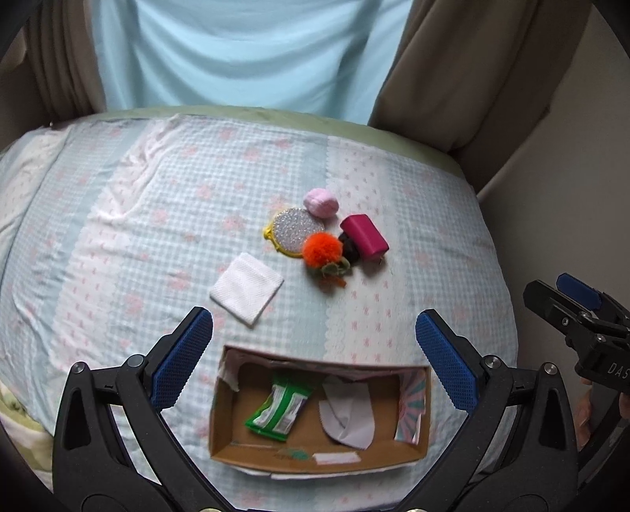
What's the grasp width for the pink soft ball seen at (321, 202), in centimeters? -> 7.7
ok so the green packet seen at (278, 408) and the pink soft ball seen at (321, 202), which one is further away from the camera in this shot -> pink soft ball
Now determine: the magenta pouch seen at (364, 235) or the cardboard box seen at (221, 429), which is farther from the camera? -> magenta pouch
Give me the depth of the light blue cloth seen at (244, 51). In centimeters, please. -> 67.0
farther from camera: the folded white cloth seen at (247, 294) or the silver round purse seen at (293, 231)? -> silver round purse
